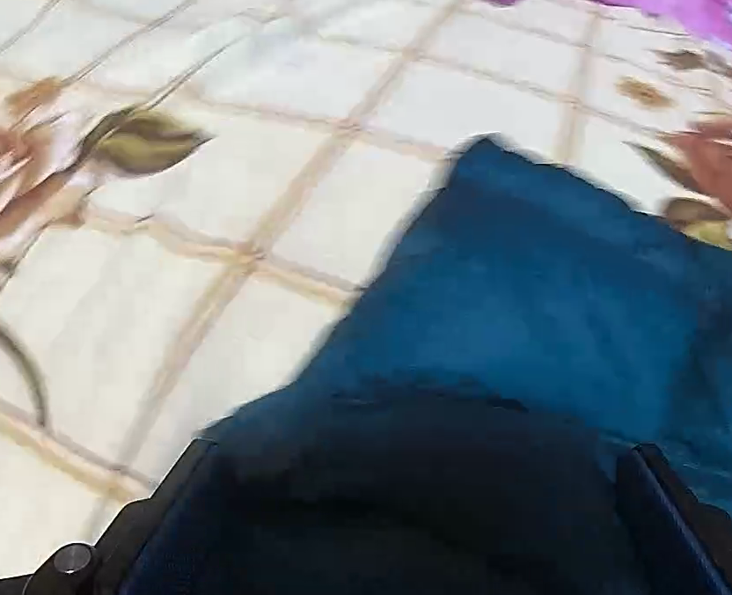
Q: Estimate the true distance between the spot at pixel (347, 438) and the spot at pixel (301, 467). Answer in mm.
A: 12 millimeters
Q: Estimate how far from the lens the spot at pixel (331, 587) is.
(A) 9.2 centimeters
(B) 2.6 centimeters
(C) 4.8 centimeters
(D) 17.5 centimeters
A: (A)
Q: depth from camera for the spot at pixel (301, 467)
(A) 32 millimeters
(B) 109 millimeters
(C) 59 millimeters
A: (B)
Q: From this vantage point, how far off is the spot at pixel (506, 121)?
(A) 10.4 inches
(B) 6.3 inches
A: (A)
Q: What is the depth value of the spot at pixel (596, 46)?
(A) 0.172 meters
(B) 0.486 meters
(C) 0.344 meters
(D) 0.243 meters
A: (C)
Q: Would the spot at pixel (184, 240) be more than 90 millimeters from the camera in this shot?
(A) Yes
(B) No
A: (A)
